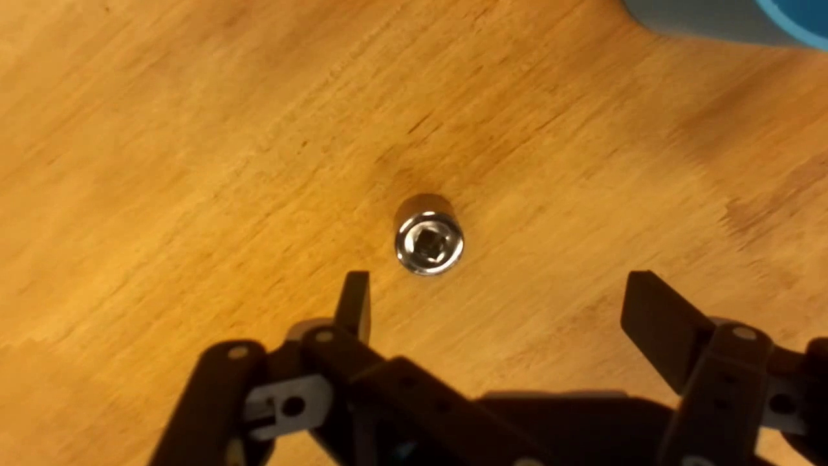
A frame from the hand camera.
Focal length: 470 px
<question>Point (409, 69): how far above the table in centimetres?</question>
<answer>0.0 centimeters</answer>
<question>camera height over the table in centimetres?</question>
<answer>19.3 centimeters</answer>
